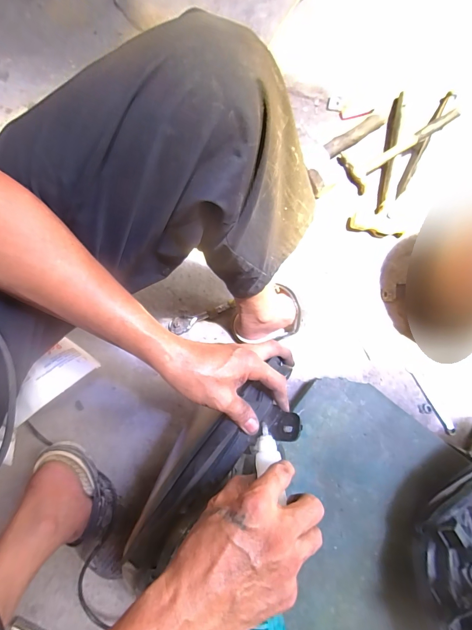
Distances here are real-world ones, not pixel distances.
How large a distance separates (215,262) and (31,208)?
0.21 m

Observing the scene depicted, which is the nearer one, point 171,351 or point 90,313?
point 90,313

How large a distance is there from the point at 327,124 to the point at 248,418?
0.75 metres

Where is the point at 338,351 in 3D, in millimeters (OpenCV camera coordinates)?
(211, 74, 652)

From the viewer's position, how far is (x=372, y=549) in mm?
552

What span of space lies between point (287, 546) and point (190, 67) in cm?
35.6

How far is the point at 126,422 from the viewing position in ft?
2.04

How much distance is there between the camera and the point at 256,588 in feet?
0.76

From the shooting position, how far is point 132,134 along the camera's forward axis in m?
0.23

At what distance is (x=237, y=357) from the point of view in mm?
329

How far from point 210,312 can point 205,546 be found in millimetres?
450

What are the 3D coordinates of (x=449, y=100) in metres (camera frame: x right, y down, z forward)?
(0.503, -0.510, 0.735)

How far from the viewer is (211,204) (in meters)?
0.27

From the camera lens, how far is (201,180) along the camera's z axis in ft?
0.86

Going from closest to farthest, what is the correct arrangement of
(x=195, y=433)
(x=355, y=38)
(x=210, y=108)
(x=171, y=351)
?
(x=210, y=108)
(x=171, y=351)
(x=195, y=433)
(x=355, y=38)

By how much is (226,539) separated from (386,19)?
1.31m

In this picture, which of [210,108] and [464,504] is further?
[464,504]

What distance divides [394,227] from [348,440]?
0.46m

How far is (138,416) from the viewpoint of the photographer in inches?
24.62

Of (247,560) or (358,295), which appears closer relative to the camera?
(247,560)

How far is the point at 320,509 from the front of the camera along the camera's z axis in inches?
10.86

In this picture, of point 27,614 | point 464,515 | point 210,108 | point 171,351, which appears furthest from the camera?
point 27,614

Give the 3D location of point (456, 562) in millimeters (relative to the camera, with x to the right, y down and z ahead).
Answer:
(322, 362, 473)
